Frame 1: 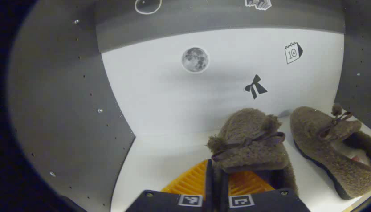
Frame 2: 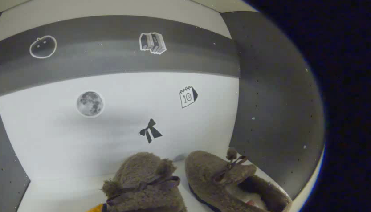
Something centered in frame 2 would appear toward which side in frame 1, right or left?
right
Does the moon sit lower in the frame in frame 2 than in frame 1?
yes
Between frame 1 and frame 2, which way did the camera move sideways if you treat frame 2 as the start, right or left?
left
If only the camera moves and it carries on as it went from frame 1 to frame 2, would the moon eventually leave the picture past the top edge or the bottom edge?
the bottom edge
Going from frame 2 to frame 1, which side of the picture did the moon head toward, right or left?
right
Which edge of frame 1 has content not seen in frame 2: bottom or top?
bottom
